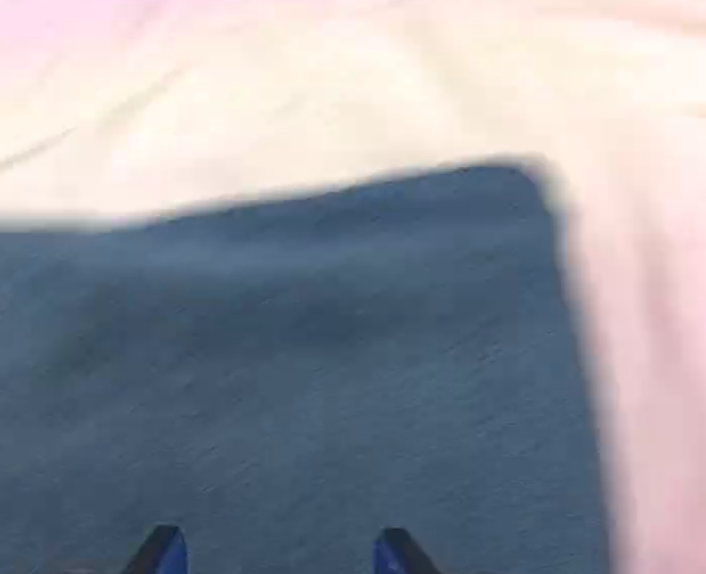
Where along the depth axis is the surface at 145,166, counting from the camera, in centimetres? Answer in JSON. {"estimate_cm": 40.2}
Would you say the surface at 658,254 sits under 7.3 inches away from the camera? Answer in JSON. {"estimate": false}
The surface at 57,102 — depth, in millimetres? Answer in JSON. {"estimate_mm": 465}
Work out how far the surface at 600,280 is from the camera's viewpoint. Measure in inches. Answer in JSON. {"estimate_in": 12.2}
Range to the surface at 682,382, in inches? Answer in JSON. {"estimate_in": 10.6}
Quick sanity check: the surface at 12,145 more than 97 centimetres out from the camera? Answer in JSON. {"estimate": false}
